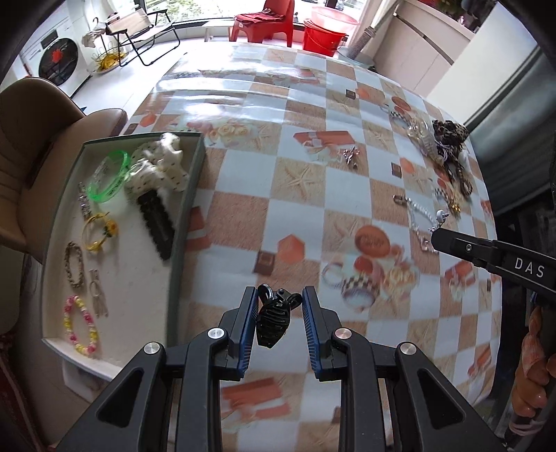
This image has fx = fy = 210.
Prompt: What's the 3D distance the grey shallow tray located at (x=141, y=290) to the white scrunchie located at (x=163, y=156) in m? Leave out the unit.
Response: 0.146

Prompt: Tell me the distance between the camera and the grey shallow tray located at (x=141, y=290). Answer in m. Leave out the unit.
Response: 0.193

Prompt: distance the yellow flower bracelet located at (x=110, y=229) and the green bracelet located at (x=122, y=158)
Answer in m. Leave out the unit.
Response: 0.105

